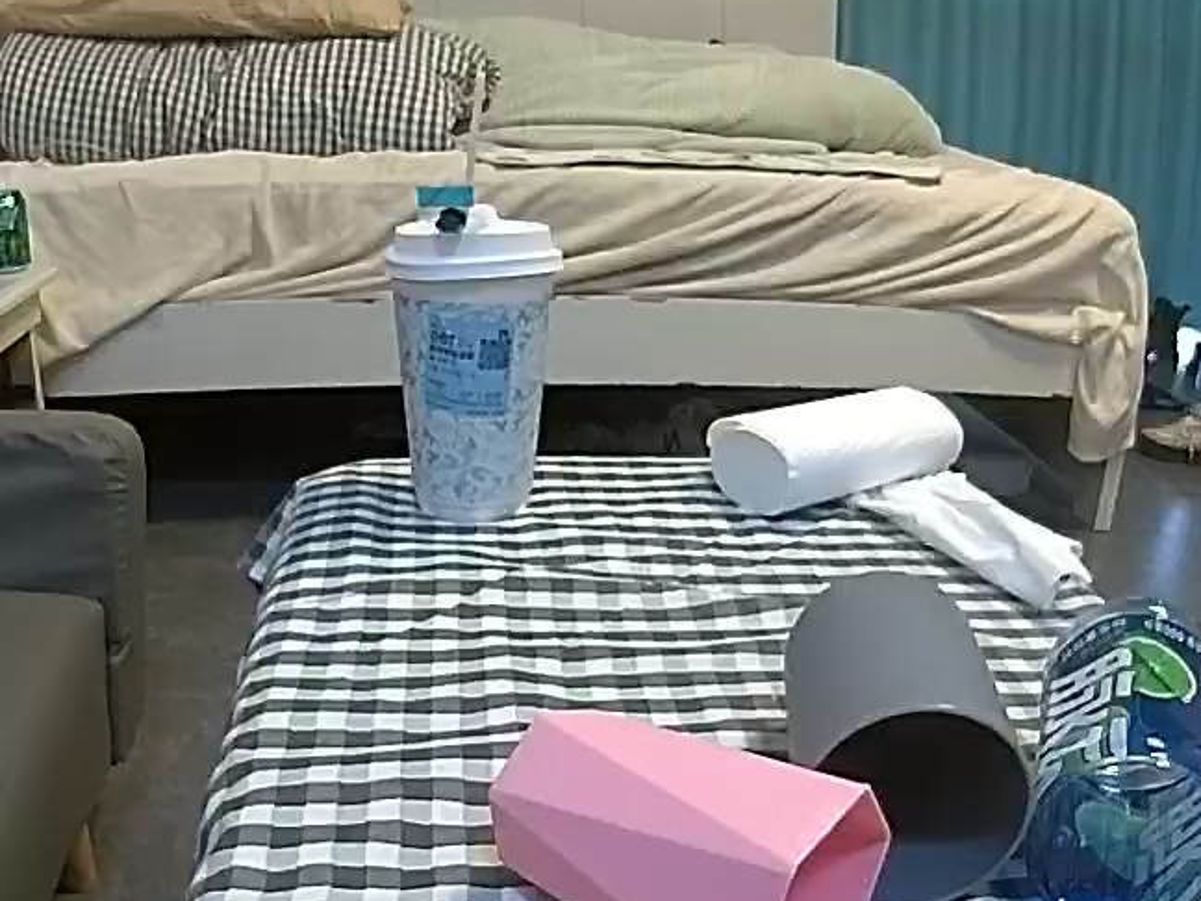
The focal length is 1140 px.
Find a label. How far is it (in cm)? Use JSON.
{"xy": [1131, 770], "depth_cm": 26.7}
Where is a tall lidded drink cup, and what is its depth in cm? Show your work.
Location: (469, 368)
Opposite edges: (399, 363), (546, 345)
Size in the image = √((546 - 399)² + (363 - 345)²) = 148 px
Physical size ≈ 7.1 cm
Depth = focal length · physical size / size in the image = 1140 · 7.1 / 148 = 54.7 cm
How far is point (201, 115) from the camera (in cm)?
167.4
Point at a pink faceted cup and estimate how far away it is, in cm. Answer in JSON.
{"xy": [690, 861], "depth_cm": 25.5}
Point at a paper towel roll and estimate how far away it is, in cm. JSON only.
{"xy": [834, 449], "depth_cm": 56.5}
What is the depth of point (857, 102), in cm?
203.9
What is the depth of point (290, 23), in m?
1.703
